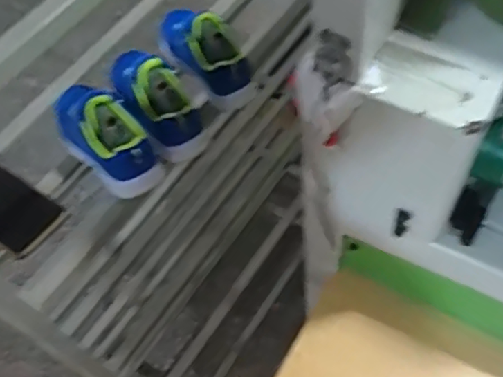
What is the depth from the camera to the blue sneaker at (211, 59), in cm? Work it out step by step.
Edges: (165, 15), (250, 96)
Actual span across the view ≈ 14.3 cm
Apparent span = √((250 − 165)² + (96 − 15)²) = 117 px
Focal length ≈ 540 px
Distance from the camera = focal length × actual span / apparent span = 540 × 14.3 / 117 = 66.0 cm
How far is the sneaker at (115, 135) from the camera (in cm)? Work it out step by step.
Edges: (63, 92), (151, 189)
Actual span across the view ≈ 14.6 cm
Apparent span = √((151 − 63)² + (189 − 92)²) = 131 px
Distance from the camera = focal length × actual span / apparent span = 540 × 14.6 / 131 = 60.2 cm
